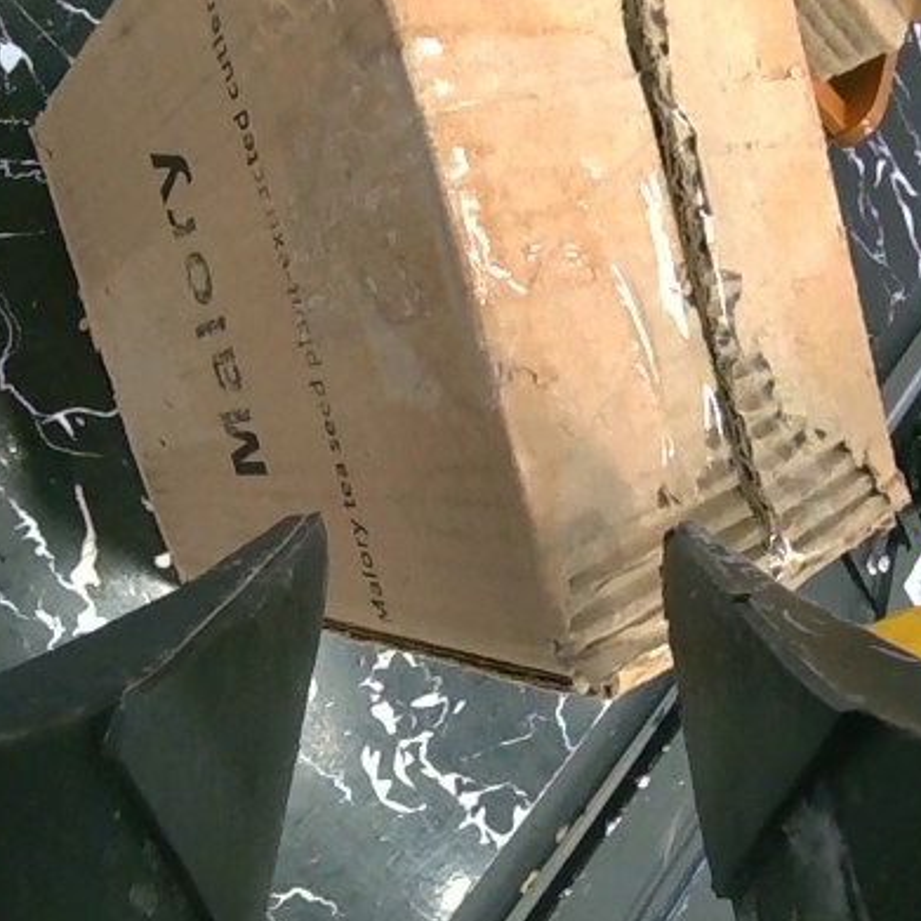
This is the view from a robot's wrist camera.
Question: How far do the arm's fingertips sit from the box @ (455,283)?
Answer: 4 centimeters

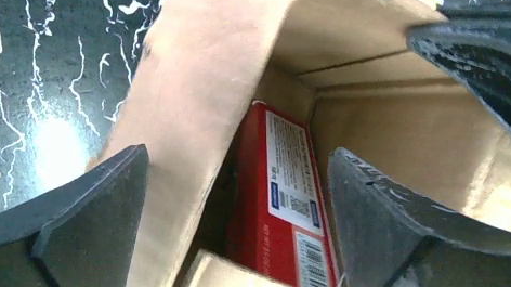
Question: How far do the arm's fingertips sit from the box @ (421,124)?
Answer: 11 centimeters

